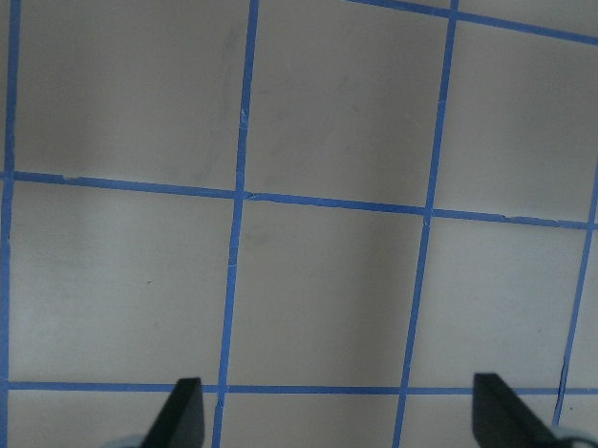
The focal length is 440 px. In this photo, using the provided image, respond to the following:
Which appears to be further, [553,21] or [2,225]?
[553,21]

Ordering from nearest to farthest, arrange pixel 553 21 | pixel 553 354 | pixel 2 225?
pixel 2 225
pixel 553 21
pixel 553 354

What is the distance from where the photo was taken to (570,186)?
581 millimetres

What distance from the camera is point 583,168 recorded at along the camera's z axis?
0.580m

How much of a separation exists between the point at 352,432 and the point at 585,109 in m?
0.516

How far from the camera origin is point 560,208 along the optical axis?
58.2cm

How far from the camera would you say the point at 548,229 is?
58.4 cm

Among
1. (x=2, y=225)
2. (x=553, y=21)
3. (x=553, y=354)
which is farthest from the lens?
(x=553, y=354)

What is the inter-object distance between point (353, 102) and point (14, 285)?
43.4 cm

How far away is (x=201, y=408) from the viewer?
145 millimetres

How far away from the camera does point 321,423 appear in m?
0.568

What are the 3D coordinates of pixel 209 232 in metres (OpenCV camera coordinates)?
(-0.104, 0.010, 0.516)

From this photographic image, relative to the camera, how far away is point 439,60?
533mm

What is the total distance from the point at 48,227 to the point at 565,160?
633 mm

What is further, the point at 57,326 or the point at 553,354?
the point at 553,354

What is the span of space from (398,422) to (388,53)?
1.536ft

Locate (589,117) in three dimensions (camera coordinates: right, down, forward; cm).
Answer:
(37.8, -13.9, 57.2)

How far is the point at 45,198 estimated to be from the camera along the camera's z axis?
484mm

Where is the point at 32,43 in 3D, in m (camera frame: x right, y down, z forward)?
(-0.277, -0.188, 0.462)

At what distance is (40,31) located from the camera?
462 millimetres

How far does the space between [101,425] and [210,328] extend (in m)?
0.172

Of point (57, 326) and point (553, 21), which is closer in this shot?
point (57, 326)

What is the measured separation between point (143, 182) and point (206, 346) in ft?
0.673
